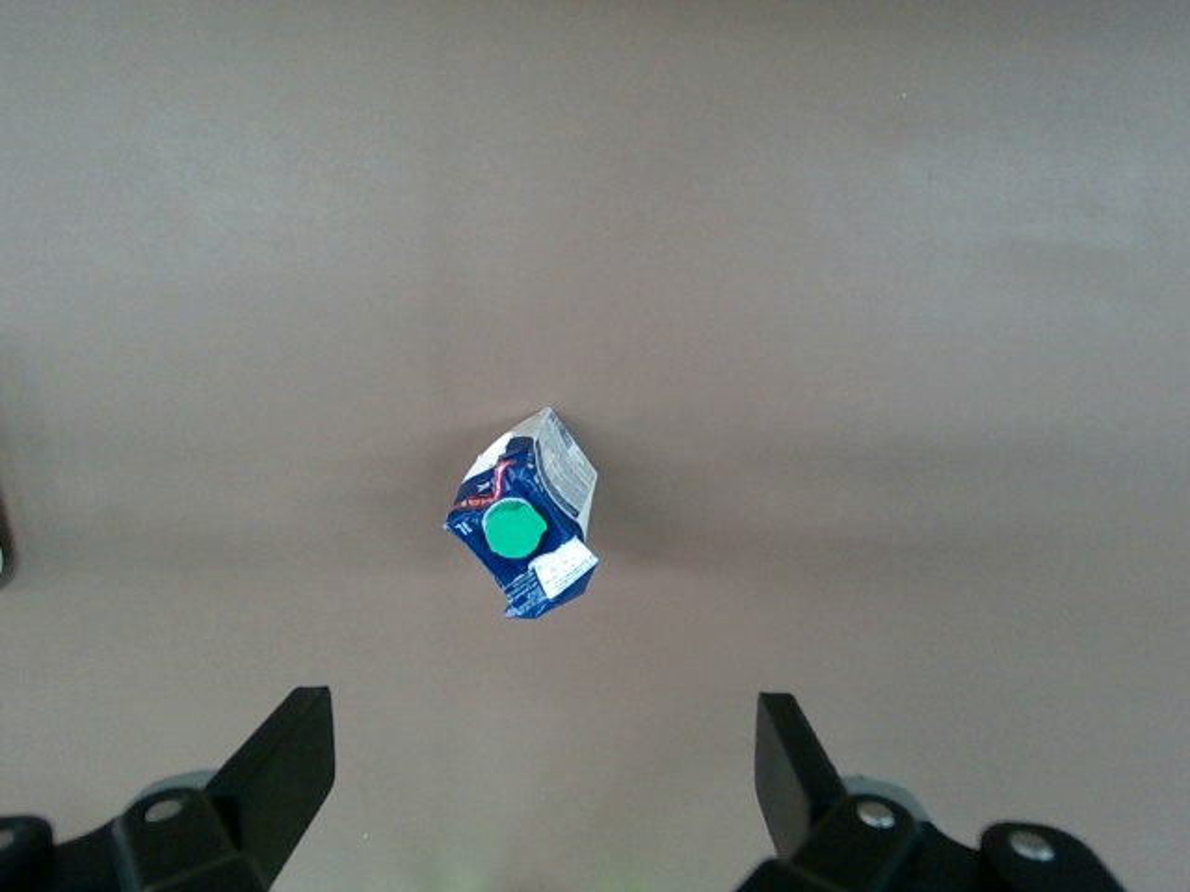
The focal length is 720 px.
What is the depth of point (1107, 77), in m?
0.53
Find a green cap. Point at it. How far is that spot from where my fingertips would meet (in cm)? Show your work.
Where the fingertips would meet: pixel (552, 710), depth: about 16.4 cm
Green cap: pixel (514, 528), depth: about 39.8 cm
Forward = object depth - fingertip depth = 39.8 - 16.4 = 23.4 cm
Right of the fingertips: about -3.6 cm
Down from the fingertips: about -1.6 cm
Distance = sqrt(forward^2 + right^2 + down^2) = sqrt(23.4^2 + (-3.6)^2 + (-1.6)^2) = 23.7 cm
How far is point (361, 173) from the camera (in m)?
0.53
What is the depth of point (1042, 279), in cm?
55.8
